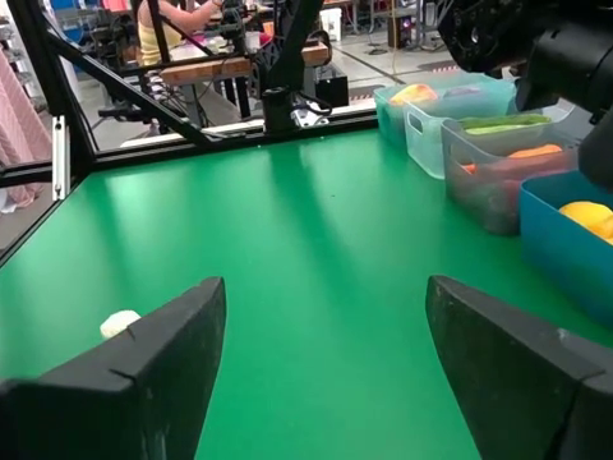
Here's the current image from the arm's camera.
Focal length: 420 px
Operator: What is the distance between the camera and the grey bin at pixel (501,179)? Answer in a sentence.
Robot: It's about 38.3cm away.
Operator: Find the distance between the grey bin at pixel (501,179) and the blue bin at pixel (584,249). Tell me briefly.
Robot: Close to 10.8cm.
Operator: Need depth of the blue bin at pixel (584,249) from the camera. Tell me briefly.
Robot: Estimated at 29.5cm.
